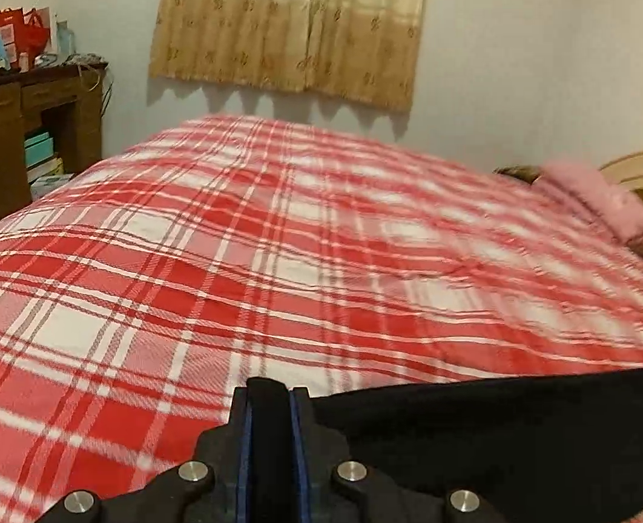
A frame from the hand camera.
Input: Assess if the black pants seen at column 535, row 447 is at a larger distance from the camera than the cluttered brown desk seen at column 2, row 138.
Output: No
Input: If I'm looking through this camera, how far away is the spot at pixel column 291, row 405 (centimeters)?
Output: 9.6
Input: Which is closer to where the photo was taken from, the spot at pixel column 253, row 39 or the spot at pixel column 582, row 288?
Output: spot at pixel column 582, row 288
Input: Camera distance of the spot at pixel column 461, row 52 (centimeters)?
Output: 186.8
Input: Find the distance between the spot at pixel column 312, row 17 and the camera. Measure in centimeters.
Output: 170.6
